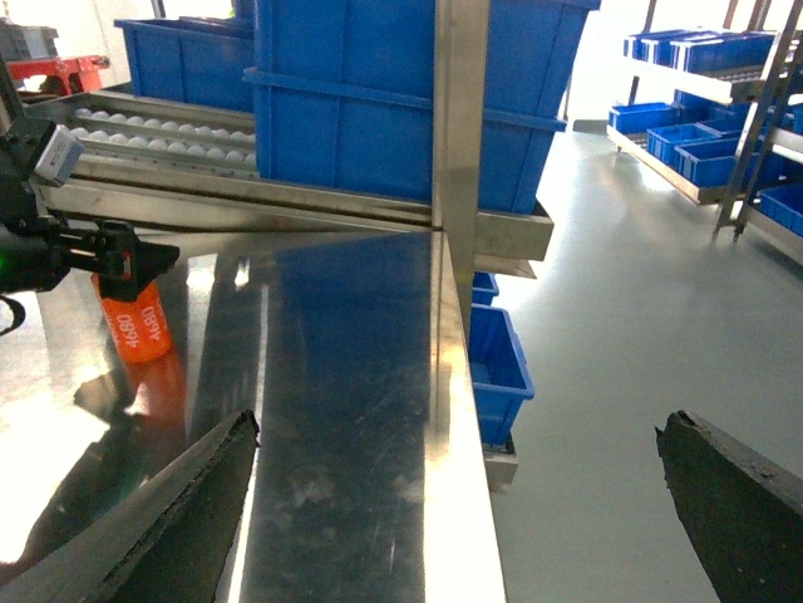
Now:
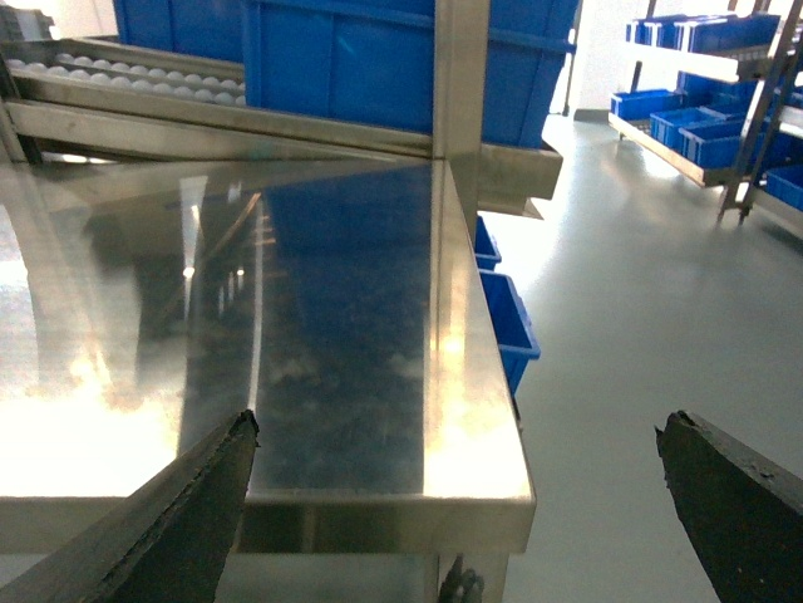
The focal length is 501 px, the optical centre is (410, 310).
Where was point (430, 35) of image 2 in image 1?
[430, 116]
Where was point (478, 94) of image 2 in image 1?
[474, 175]
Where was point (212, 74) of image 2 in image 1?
[222, 125]
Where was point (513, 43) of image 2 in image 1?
[507, 122]
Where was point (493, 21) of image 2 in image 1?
[488, 103]
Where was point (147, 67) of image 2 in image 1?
[160, 119]
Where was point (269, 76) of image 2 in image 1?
[278, 149]
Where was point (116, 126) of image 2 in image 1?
[137, 200]
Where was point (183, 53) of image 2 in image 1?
[194, 103]
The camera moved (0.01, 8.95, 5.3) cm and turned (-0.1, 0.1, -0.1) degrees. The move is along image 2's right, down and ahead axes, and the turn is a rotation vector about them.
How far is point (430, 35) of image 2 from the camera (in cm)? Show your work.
In image 1: (430, 116)
Lens distortion: small
Corrected for the turn = (430, 116) rotated by (0.1, -0.1, 0.1) degrees = (429, 115)
Disparity in y = 115 - 35 = 80 px
Pixels from centre = 115 - 310 = -195 px
Depth = (focal length · move down - pixels from centre · move ahead) / disparity = (501 · 8.95 - (-195) · 5.3) / 80 = (4483.95 - (-1033.5)) / 80 = 5517.45 / 80 = 69.0 cm
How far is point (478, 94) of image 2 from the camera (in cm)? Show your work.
In image 1: (474, 175)
Lens distortion: small
Corrected for the turn = (474, 175) rotated by (0.1, -0.1, 0.1) degrees = (473, 174)
Disparity in y = 174 - 94 = 80 px
Pixels from centre = 174 - 310 = -136 px
Depth = (focal length · move down - pixels from centre · move ahead) / disparity = (501 · 8.95 - (-136) · 5.3) / 80 = (4483.95 - (-720.8)) / 80 = 5204.75 / 80 = 65.1 cm
